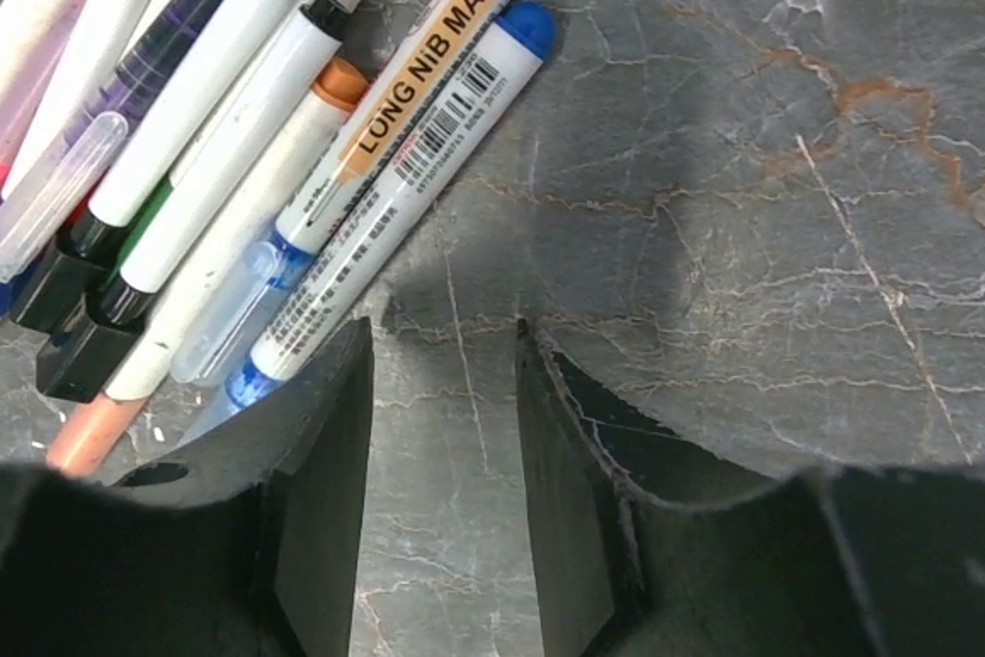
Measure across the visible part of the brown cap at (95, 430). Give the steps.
True span ≈ 1.3 cm
Endpoints: (72, 413), (115, 445)
Apparent span = √((115 − 72)² + (445 − 413)²) = 54 px
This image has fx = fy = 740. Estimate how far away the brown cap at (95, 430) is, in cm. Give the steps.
Depth = focal length × true span / apparent span = 740 × 1.3 / 54 = 17.8 cm
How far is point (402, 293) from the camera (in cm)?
15.9
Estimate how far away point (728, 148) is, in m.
0.138
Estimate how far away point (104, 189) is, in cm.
14.9
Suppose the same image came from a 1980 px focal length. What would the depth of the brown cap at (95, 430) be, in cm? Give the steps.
Depth = focal length × true span / apparent span = 1980 × 1.3 / 54 = 47.7 cm
